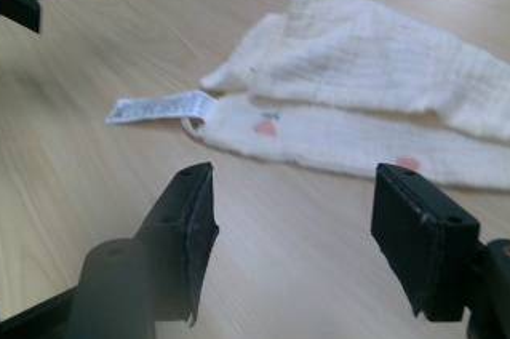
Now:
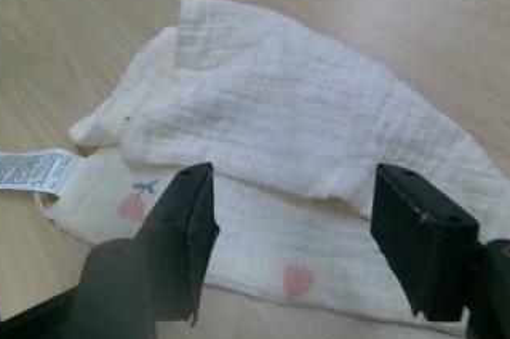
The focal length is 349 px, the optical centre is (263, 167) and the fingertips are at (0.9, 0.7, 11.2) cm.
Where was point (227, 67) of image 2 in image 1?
[331, 34]
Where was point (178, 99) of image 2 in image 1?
[295, 55]
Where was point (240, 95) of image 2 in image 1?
[344, 50]
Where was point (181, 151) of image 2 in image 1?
[300, 90]
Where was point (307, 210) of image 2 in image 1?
[405, 124]
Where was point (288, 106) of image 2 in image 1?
[382, 57]
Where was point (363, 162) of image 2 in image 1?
[448, 87]
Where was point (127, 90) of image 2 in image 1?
[243, 55]
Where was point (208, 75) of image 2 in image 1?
[313, 42]
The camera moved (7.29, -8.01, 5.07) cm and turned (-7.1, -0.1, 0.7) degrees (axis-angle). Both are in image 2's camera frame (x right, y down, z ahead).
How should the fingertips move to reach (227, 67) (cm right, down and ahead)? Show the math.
Match in image 1: (331, 34)
Lens distortion: small
Without the rotation = (331, 34) rotated by (7.1, 0.1, -0.7) degrees = (334, -19)
Parallax in x = 334 - 227 = 107 px
Pixels from centre = 334 - 263 = 71 px
Depth = (focal length * move right - pixels from centre * move ahead) / parallax = (349 * 7.29 - 71 * 5.07) / 107 = (2544.21 - 359.97) / 107 = 2184.24 / 107 = 20.4 cm
Right of the camera = (x - centre x) * depth / focal length = (227 - 263) * 20.4 / 349 = -2.1 cm
Down from the camera = (y - centre y) * depth / focal length = (67 - 167) * 20.4 / 349 = -5.8 cm
From the fingertips = (right, down, depth) - fingertips = (-2.1, -5.8, 20.4) - (0.9, 0.7, 11.2) = (-3.0, -6.5, 9.2) cm
Is that point where the fingertips would close? no
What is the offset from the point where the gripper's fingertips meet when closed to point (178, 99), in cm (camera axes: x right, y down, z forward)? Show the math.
Match in image 1: (295, 55)
Lens distortion: small
Without the rotation = (295, 55) rotated by (7.1, 0.1, -0.7) degrees = (296, 5)
Parallax in x = 296 - 178 = 118 px
Pixels from centre = 296 - 263 = 33 px
Depth = (focal length * move right - pixels from centre * move ahead) / parallax = (349 * 7.29 - 33 * 5.07) / 118 = (2544.21 - 167.31) / 118 = 2376.9 / 118 = 20.1 cm
Right of the camera = (x - centre x) * depth / focal length = (178 - 263) * 20.1 / 349 = -4.9 cm
Down from the camera = (y - centre y) * depth / focal length = (99 - 167) * 20.1 / 349 = -3.9 cm
From the fingertips = (right, down, depth) - fingertips = (-4.9, -3.9, 20.1) - (0.9, 0.7, 11.2) = (-5.8, -4.6, 8.9) cm
Is that point where the fingertips would close? no
